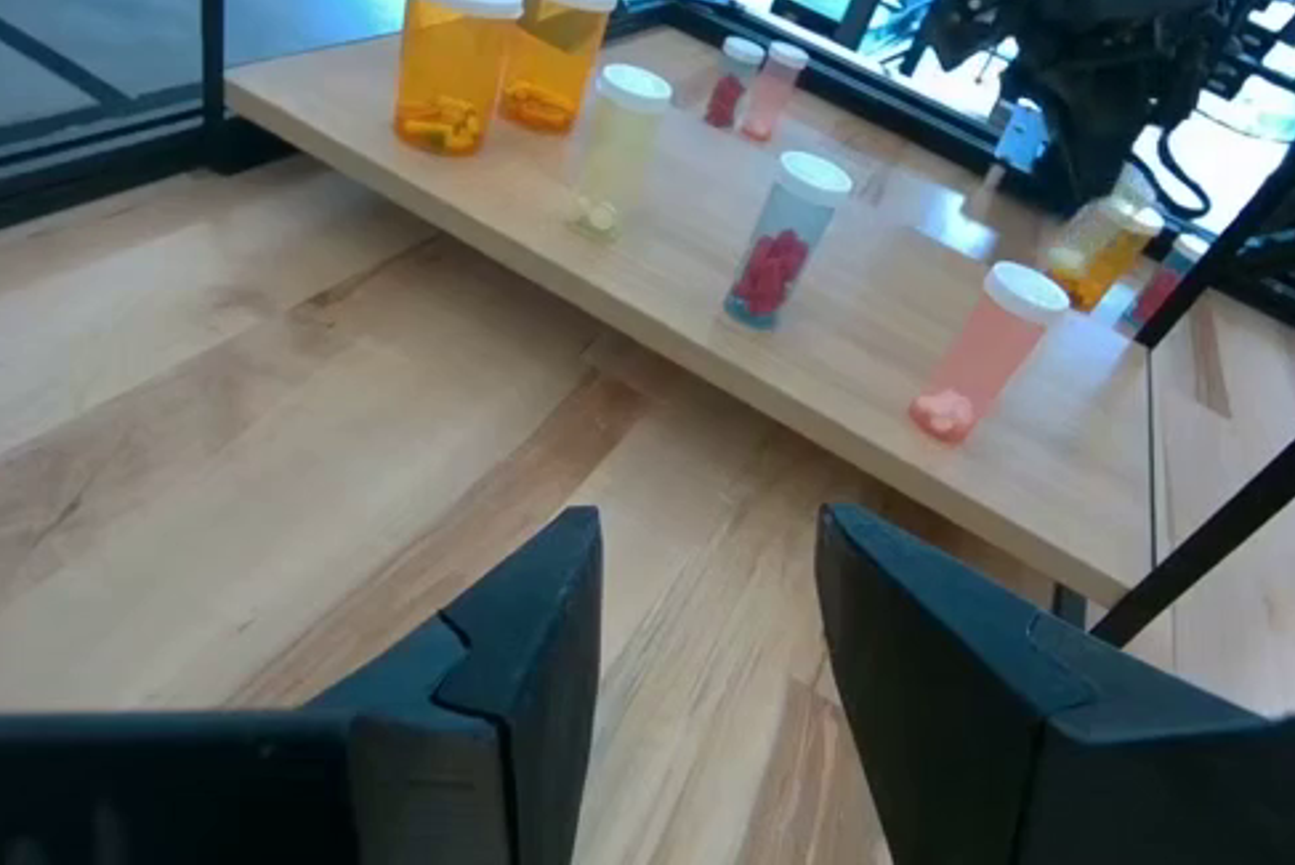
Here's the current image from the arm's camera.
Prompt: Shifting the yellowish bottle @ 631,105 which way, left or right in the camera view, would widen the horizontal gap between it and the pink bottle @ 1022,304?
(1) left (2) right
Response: (1) left

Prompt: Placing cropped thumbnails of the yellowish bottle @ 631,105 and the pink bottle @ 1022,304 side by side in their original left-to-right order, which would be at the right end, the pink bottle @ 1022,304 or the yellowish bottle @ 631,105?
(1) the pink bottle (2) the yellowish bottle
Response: (1) the pink bottle

